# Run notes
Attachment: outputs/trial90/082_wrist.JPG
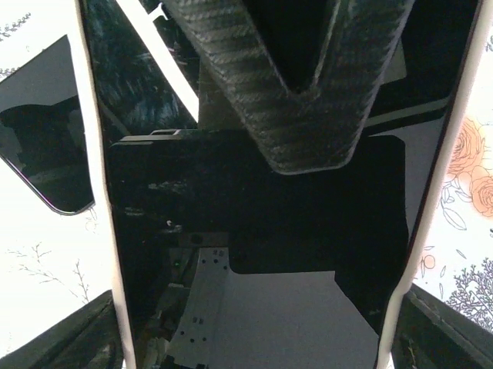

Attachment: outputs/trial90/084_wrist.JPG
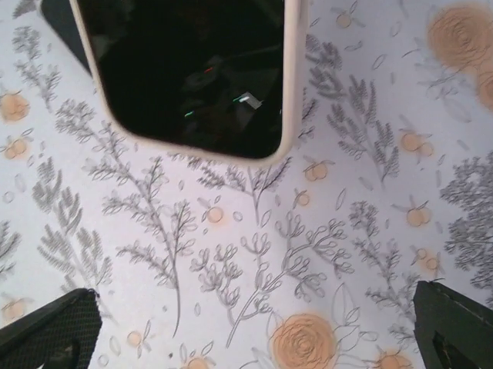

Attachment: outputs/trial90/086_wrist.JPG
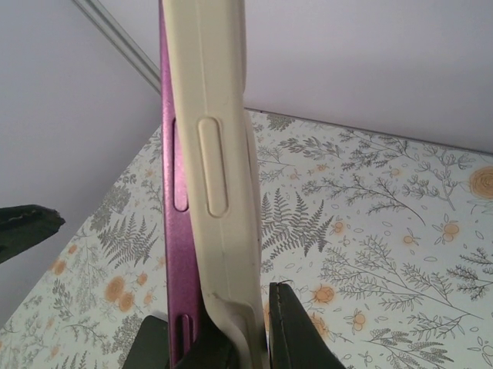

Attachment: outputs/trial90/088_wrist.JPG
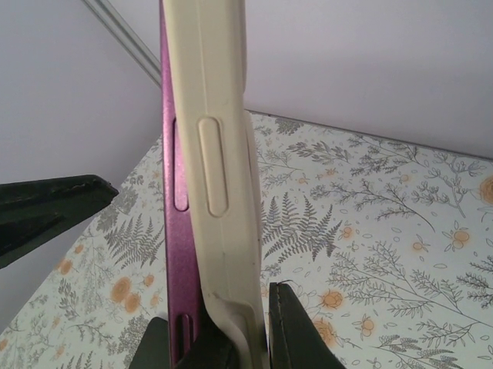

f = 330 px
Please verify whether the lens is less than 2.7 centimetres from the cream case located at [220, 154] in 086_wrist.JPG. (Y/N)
N.

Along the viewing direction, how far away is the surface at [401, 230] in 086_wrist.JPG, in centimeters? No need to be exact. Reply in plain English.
The distance between the lens and the surface at [401, 230] in 086_wrist.JPG is 35 centimetres.

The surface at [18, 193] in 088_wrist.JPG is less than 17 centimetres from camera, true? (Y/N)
Y.

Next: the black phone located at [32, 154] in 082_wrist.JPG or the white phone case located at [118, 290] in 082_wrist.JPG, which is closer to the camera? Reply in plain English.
Of the black phone located at [32, 154] in 082_wrist.JPG and the white phone case located at [118, 290] in 082_wrist.JPG, the shallower in depth is the white phone case.

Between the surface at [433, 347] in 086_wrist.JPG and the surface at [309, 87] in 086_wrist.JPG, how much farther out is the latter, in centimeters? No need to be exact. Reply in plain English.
The surface at [309, 87] in 086_wrist.JPG is more remote from the camera than the surface at [433, 347] in 086_wrist.JPG by 16 centimetres.

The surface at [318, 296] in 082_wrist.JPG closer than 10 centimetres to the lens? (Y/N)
Y.

